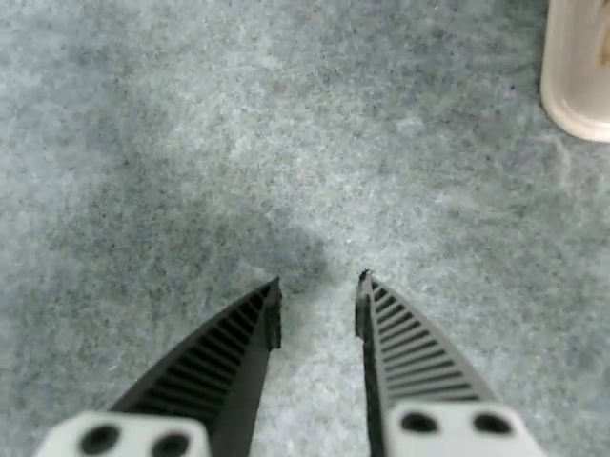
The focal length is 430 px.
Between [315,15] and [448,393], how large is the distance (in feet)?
0.45

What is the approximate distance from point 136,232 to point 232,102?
6.1 centimetres

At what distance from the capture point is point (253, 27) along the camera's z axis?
0.535ft

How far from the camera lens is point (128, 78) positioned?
16.9 cm

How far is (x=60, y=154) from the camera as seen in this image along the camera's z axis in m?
0.17

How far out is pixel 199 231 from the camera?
0.514 ft

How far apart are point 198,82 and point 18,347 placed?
12.2cm

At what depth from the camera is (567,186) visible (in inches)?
5.57

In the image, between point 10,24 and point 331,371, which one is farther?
point 10,24

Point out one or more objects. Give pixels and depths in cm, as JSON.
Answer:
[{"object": "grey tabletop", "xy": [191, 143], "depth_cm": 16.2}]

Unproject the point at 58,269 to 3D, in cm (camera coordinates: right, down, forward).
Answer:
(-9.4, 1.6, 16.5)

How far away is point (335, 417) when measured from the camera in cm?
14.2

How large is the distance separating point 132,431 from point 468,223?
0.12 metres

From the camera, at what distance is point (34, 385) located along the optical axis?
0.529ft

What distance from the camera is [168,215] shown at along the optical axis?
16.0 cm

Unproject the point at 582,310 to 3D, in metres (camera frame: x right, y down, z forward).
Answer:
(0.088, 0.026, 0.137)

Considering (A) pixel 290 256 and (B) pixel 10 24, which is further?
(B) pixel 10 24
